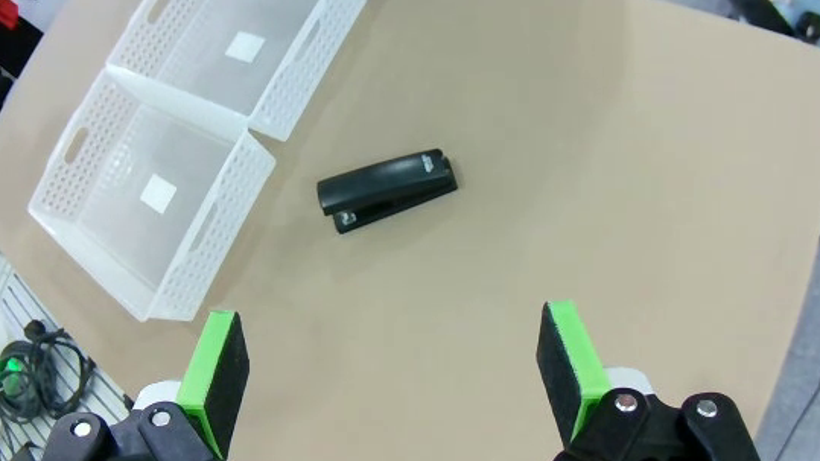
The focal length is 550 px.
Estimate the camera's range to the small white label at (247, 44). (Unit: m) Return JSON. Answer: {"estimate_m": 0.659}
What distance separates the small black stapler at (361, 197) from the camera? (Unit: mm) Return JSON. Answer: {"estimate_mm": 464}
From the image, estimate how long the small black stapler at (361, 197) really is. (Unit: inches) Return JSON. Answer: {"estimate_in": 4.5}
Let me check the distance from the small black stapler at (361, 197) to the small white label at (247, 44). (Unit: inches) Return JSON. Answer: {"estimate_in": 11.9}
